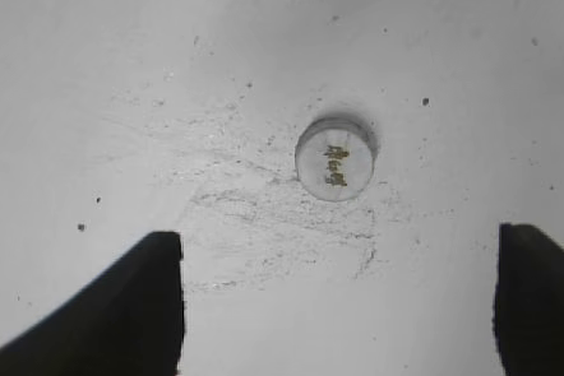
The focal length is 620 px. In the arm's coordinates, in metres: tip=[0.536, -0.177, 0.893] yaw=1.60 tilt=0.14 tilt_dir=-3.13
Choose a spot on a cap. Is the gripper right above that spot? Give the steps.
Cap: pixel (336, 156)
Where the gripper would land: (337, 135)
Error right in the picture ≈ -0.001 m
Error up in the picture ≈ -0.007 m
Picture right, in the arm's axes = (cos(yaw), sin(yaw)) = (cos(1.60), sin(1.60)) = (-0.029, 1.000)
Picture up, in the arm's axes = (-sin(yaw), cos(yaw)) = (-1.000, -0.029)
Move = error right · picture right + error up · picture up = -0.001 · (-0.029, 1.000) + (-0.007) · (-1.000, -0.029) = (0.007, -0.001) m
Target = tip + move = (0.536, -0.177) + (0.007, -0.001) = (0.543, -0.178) m
Distance to move = √(0.007² + (-0.001)²) = 0.007 m
Lined up (within 0.02 m)? 0.007 < 0.02, so yes
